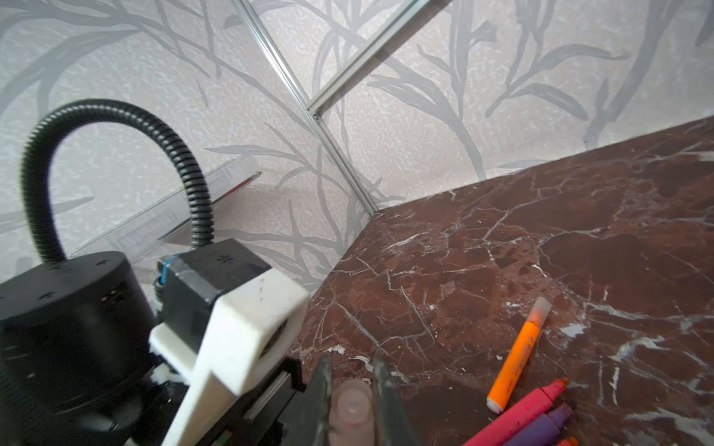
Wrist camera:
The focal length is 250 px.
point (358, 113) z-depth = 748 mm
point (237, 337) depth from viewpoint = 80 mm
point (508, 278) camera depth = 359 mm
